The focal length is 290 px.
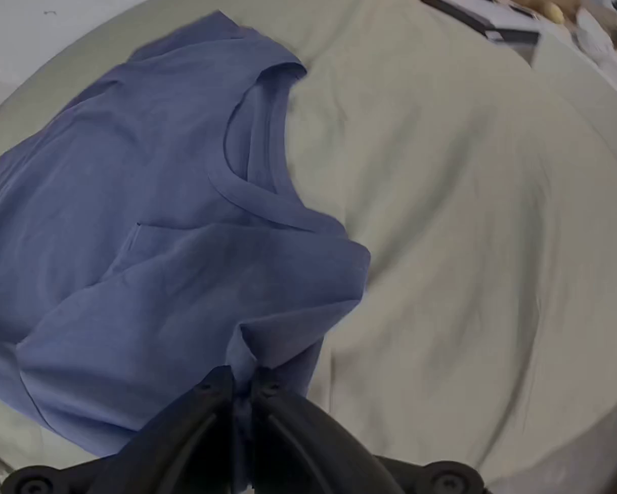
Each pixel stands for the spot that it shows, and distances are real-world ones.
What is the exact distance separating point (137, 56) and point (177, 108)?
188 mm

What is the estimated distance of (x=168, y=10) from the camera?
460mm

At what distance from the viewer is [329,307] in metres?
0.159

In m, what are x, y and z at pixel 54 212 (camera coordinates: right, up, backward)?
(-0.276, 0.041, -0.230)

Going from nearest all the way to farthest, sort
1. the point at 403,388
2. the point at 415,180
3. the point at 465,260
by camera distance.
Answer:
the point at 403,388, the point at 465,260, the point at 415,180

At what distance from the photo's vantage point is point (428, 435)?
0.437ft

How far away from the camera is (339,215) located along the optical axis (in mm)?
191

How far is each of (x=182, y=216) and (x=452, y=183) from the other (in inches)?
8.03

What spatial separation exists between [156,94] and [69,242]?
0.195 metres

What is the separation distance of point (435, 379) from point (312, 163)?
6.50 inches

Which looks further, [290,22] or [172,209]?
[290,22]

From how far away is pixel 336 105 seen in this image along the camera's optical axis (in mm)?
236

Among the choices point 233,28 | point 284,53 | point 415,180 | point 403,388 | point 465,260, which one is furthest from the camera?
point 233,28

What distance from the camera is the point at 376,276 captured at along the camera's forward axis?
171 mm

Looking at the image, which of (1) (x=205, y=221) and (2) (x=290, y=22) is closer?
(1) (x=205, y=221)

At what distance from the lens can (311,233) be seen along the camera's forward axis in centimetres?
18.9

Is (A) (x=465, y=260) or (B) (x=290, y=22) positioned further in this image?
(B) (x=290, y=22)

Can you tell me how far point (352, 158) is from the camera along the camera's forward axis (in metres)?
0.210

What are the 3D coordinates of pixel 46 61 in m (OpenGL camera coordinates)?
(-0.938, 0.745, -0.619)

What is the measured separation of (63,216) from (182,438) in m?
0.295

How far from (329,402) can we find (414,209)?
13.0cm

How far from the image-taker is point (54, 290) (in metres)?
0.199

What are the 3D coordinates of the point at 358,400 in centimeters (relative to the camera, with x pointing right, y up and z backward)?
(3.1, -8.3, -14.5)
